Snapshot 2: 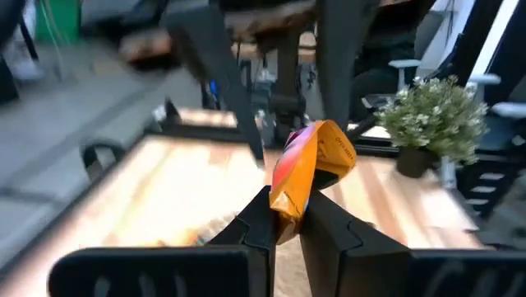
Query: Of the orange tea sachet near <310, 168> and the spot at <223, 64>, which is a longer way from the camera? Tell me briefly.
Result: the spot at <223, 64>
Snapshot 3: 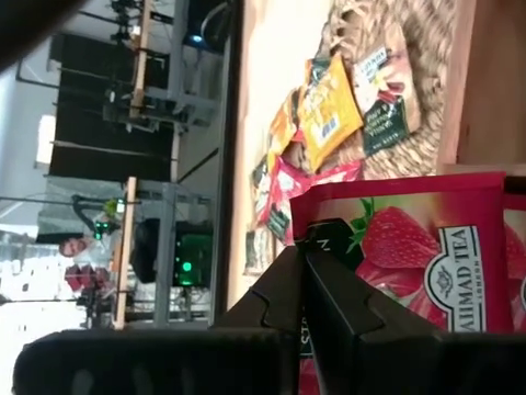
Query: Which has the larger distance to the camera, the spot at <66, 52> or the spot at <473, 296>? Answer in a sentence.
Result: That's the spot at <66, 52>.
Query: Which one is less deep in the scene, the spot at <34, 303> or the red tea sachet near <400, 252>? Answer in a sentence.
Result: That would be the red tea sachet near <400, 252>.
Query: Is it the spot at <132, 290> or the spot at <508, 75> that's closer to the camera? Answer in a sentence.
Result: It's the spot at <508, 75>.
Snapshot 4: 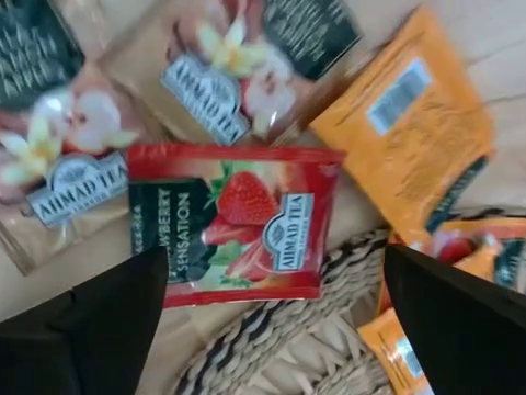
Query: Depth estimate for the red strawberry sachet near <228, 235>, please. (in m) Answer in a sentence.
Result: I'd estimate 0.131 meters.
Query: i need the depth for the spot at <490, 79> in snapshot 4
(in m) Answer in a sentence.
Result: It's 0.157 meters away.
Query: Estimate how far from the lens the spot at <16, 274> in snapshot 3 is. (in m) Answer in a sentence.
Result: Its depth is about 3.209 meters.
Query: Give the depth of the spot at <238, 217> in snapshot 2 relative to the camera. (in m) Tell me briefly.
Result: Somewhere near 0.075 meters.
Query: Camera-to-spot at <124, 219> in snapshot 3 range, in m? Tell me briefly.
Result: Roughly 2.746 meters.
